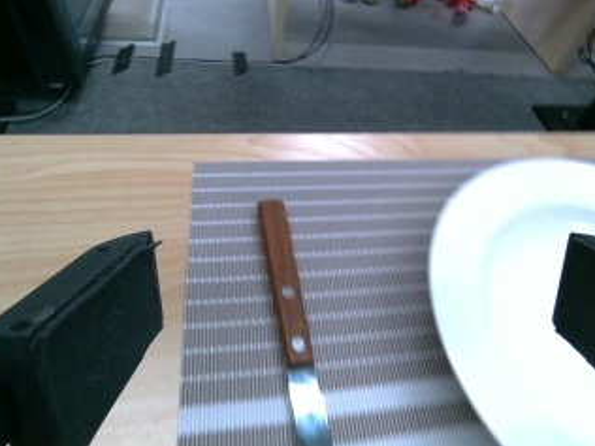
The striped placemat at (373, 243) sits 24.5 cm from the camera.
Comparing how far point (375, 192) and the wooden handle at (285, 288) are from the camera, the nearer is the wooden handle at (285, 288).
The depth of the white plate at (524, 281) is 22.9 cm.
The distance between the camera and point (95, 27) comes out to 146.2 cm.
